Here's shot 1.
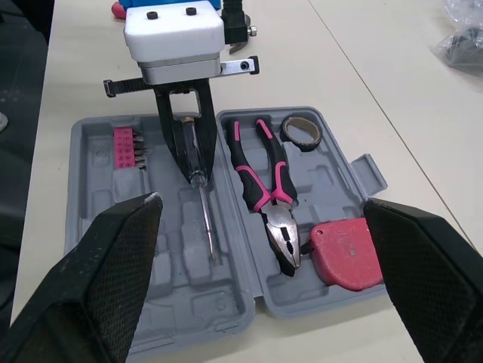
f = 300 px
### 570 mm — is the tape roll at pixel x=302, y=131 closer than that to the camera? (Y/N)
Y

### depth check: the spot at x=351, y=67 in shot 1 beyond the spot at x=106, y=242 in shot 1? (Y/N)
Y

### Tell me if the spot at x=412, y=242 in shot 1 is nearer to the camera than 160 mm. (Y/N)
Y

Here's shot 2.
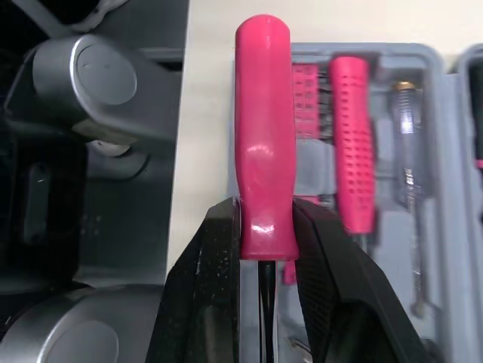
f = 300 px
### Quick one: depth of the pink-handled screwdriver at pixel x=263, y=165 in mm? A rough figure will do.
93

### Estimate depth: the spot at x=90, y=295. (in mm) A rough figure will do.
247

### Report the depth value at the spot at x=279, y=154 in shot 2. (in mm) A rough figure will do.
94

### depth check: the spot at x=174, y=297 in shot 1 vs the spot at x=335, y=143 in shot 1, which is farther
spot at x=335, y=143 in shot 1

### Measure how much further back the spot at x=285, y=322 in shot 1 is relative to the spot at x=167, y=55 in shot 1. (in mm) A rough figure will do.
67

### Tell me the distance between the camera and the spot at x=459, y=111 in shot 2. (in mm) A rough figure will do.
163

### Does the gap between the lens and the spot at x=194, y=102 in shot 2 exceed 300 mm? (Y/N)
N

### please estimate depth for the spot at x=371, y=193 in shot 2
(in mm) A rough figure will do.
160

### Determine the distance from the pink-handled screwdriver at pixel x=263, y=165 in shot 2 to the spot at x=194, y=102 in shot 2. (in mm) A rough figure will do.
122

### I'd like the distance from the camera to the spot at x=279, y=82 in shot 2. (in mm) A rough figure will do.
100

